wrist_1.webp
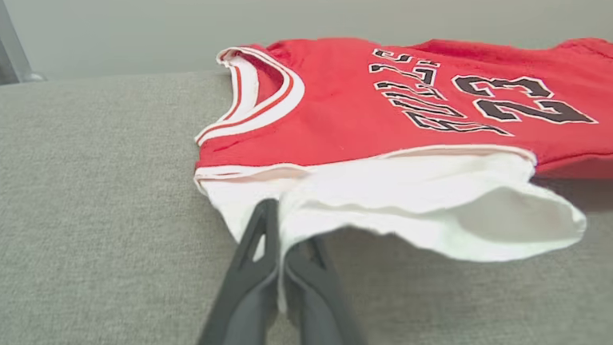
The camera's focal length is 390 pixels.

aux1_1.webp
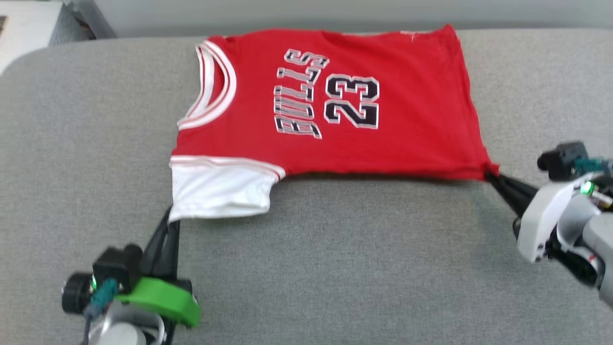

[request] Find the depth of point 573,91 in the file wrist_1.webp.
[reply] 13.8 inches
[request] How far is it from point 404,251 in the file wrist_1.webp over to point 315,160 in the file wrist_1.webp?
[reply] 2.9 inches
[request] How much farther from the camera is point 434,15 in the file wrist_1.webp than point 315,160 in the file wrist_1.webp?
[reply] 14.7 inches
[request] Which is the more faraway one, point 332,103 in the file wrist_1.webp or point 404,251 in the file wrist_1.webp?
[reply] point 332,103 in the file wrist_1.webp
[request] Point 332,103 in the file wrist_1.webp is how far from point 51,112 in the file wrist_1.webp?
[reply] 9.2 inches
